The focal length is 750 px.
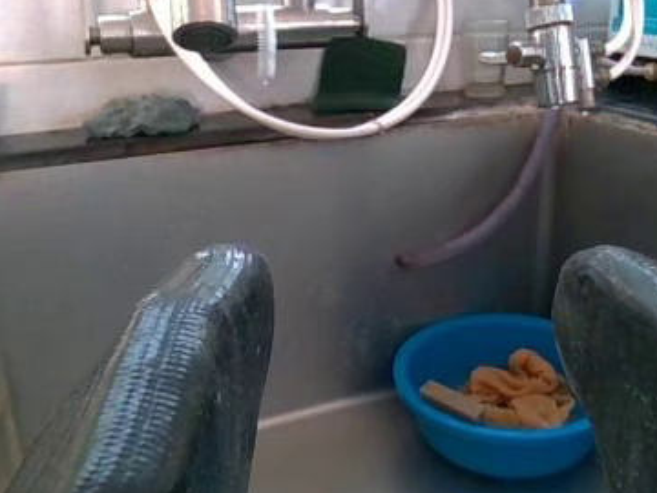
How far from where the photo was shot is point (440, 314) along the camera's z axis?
0.58 meters

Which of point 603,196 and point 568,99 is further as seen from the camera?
point 603,196

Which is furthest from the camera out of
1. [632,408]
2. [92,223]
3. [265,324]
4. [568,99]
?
[92,223]

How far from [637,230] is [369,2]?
0.26 m

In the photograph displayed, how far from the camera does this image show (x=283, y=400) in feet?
1.83

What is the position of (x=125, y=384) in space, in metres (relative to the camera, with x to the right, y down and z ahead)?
(-0.017, 0.012, 0.064)

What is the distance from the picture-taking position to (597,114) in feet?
1.70

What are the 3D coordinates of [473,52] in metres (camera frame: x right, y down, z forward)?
(0.113, -0.152, 0.558)

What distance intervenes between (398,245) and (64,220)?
237 millimetres

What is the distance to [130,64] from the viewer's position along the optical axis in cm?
49.7

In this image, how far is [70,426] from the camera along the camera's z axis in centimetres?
6.2

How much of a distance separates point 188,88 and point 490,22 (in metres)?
0.24

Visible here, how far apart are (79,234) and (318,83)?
0.675 feet

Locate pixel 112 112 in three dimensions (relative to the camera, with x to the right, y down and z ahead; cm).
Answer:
(-13.9, -8.7, 47.2)

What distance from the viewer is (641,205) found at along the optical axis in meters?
0.49

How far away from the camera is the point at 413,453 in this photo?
0.53 meters

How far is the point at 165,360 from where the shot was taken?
0.07 meters

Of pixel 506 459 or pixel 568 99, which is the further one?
pixel 506 459

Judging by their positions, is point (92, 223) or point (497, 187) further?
point (497, 187)

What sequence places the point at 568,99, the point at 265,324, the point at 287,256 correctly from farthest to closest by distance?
the point at 287,256
the point at 568,99
the point at 265,324

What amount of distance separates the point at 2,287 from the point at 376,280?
0.26 m

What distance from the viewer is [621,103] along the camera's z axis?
52.2cm

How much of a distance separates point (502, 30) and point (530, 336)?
24.2 centimetres
